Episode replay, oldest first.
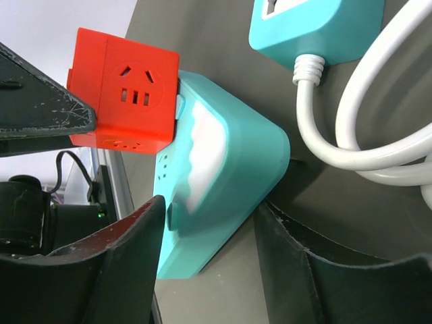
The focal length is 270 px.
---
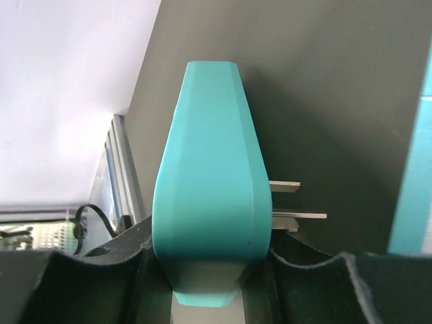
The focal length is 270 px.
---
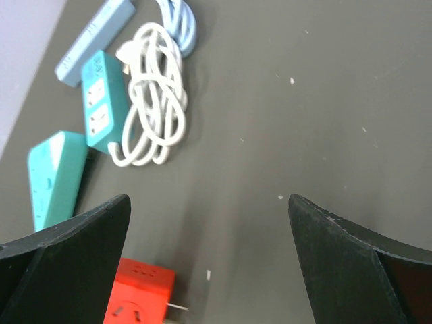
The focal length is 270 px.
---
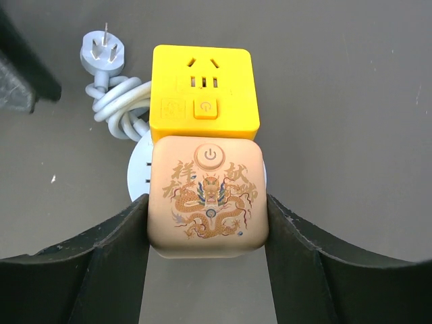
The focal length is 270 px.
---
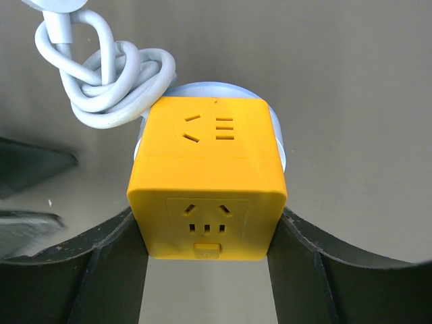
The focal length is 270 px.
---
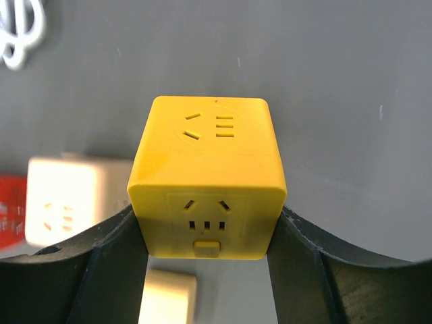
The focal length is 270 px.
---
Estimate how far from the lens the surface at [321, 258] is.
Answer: 6.9 cm.
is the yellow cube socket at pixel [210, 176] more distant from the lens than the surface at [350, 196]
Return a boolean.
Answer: False
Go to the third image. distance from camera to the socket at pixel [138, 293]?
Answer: 19.6 cm.
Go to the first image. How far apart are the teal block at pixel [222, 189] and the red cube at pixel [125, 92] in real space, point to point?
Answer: 8.7 cm.
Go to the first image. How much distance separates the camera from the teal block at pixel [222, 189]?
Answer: 11.3 cm.
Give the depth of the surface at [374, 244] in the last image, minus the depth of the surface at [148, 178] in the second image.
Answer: -11.9 cm.
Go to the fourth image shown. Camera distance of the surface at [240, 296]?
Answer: 21.4 cm.
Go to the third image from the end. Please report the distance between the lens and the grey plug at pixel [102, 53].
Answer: 22.4 cm.
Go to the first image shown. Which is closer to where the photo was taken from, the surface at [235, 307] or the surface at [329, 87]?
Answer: The surface at [329, 87].
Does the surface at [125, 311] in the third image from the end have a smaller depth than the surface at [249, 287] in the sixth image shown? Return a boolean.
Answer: True
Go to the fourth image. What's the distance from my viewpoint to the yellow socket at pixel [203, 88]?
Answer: 14.4 cm.
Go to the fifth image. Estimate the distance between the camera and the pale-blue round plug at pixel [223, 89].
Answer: 15.1 cm.
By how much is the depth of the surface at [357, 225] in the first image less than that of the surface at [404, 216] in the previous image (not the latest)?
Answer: 12.9 cm.
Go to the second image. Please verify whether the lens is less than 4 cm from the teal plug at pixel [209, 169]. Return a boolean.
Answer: False
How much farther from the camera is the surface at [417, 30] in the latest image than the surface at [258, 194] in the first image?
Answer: 6.6 cm.
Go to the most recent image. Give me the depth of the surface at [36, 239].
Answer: 17.4 cm.
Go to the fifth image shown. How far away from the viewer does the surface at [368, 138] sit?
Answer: 23.1 cm.
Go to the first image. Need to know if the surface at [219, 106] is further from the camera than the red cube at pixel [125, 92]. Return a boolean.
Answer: False
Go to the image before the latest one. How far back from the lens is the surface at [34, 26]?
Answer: 23.7 cm.
